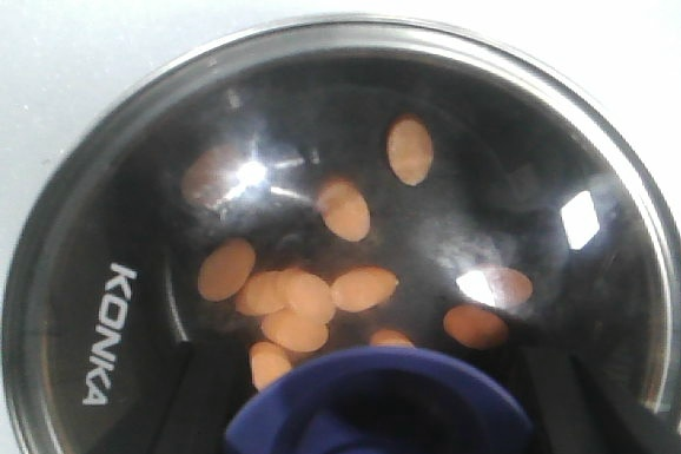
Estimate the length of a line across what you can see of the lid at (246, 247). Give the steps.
Real span ≈ 16.1 cm
Endpoints: (12, 270), (666, 206)
Span in the image = √((666 − 12)² + (270 − 206)²) = 657 px
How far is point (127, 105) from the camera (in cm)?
13.4
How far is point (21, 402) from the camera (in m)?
0.14
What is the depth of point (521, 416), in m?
0.09
